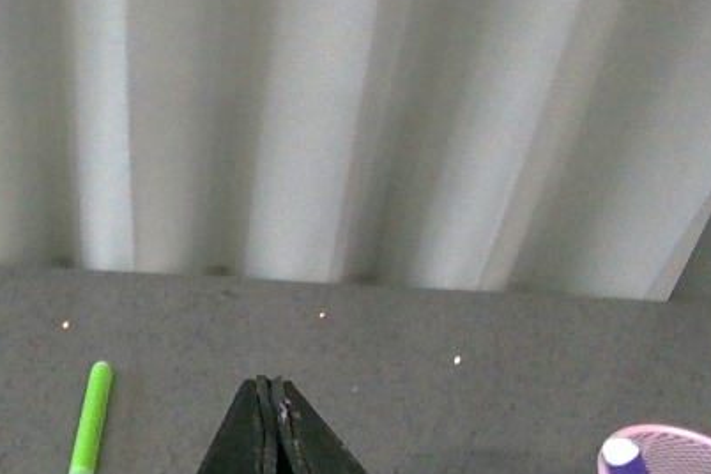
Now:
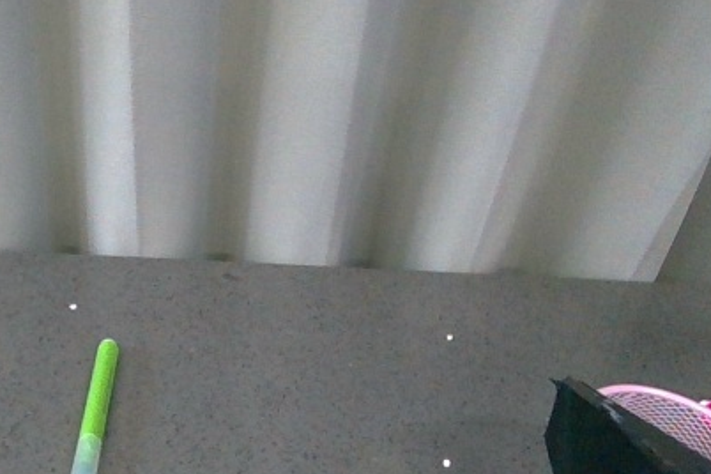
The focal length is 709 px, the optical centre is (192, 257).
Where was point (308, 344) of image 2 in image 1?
[310, 366]
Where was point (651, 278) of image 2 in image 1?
[665, 297]
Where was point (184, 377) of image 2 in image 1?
[181, 403]
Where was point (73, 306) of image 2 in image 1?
[65, 325]
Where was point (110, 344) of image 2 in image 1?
[103, 366]
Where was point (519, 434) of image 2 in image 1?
[531, 466]
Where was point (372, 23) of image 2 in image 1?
[380, 32]
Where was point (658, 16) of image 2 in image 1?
[679, 27]
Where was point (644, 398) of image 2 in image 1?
[668, 439]
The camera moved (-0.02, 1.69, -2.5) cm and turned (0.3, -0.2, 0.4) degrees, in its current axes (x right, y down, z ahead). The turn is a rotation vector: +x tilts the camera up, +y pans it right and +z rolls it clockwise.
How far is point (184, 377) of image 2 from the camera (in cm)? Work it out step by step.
In image 1: (181, 403)
Lens distortion: small
Without the rotation = (181, 403) rotated by (-0.3, 0.2, -0.4) degrees = (184, 407)
Parallax in y = 407 - 377 = 30 px
Pixels from centre = 407 - 257 = 150 px
Depth = (focal length * move down - pixels from centre * move ahead) / parallax = (709 * 1.69 - 150 * (-2.5)) / 30 = (1198.21 - (-375)) / 30 = 1573.21 / 30 = 52.4 cm
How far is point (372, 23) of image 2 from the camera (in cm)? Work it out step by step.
In image 1: (380, 32)
Lens distortion: small
Without the rotation = (380, 32) rotated by (-0.3, 0.2, -0.4) degrees = (381, 35)
Parallax in y = 35 - 23 = 12 px
Pixels from centre = 35 - 257 = -222 px
Depth = (focal length * move down - pixels from centre * move ahead) / parallax = (709 * 1.69 - (-222) * (-2.5)) / 12 = (1198.21 - 555) / 12 = 643.21 / 12 = 53.6 cm
